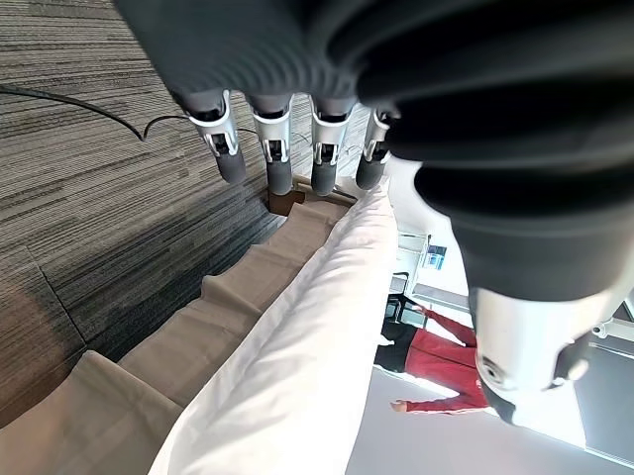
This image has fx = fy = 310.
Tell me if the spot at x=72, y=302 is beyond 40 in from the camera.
No.

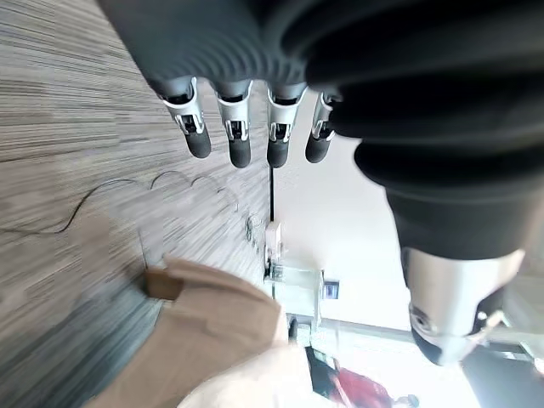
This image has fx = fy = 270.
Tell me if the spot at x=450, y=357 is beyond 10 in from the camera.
No.

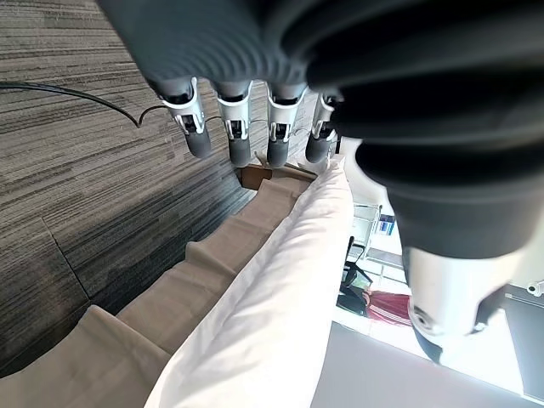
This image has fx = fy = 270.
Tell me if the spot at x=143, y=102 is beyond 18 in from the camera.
Yes.

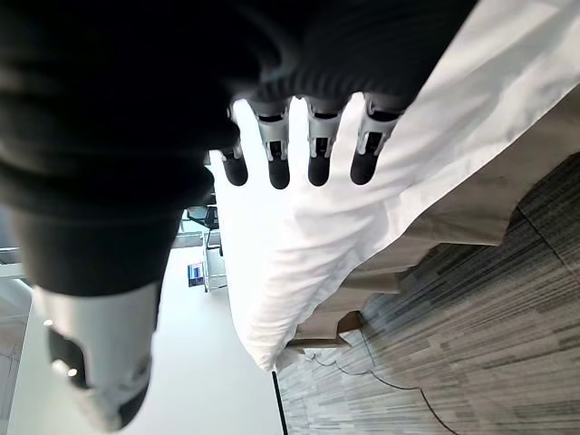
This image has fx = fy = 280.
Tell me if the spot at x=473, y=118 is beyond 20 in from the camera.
No.

